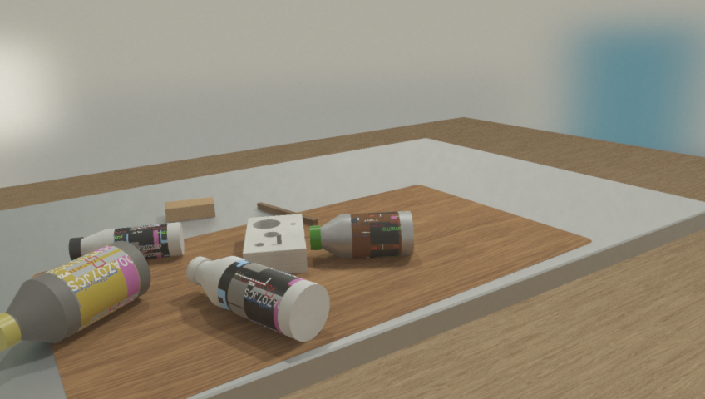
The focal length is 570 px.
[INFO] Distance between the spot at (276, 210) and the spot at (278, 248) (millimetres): 217
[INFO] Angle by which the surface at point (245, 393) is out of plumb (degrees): 0
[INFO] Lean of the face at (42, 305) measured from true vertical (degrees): 32
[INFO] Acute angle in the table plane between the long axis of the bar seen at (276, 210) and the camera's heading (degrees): 46
